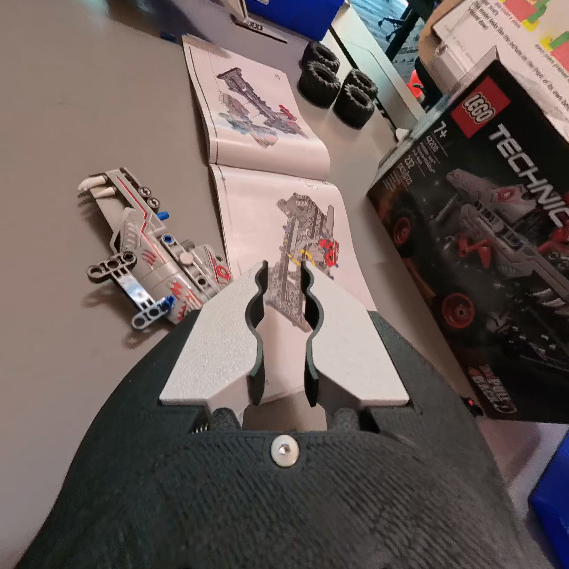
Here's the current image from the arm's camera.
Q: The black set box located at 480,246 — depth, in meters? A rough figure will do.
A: Maybe 0.20 m.
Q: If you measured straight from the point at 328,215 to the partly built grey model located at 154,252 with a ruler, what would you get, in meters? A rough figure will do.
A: The distance is about 0.16 m.
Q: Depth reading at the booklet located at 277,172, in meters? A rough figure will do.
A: Depth: 0.24 m.
